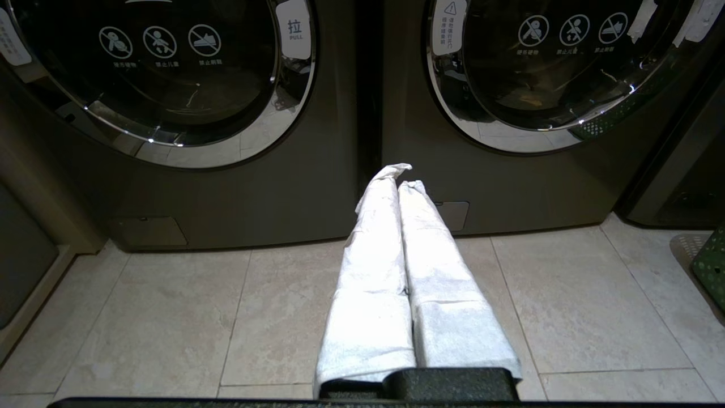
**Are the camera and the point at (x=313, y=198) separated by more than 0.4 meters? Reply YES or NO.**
YES

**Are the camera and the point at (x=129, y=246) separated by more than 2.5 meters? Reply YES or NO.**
NO

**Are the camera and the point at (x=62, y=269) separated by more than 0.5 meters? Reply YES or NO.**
YES

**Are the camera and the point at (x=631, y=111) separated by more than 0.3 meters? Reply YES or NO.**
YES

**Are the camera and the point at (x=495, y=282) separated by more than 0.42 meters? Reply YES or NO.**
YES

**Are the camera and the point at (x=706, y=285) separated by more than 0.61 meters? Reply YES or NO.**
YES

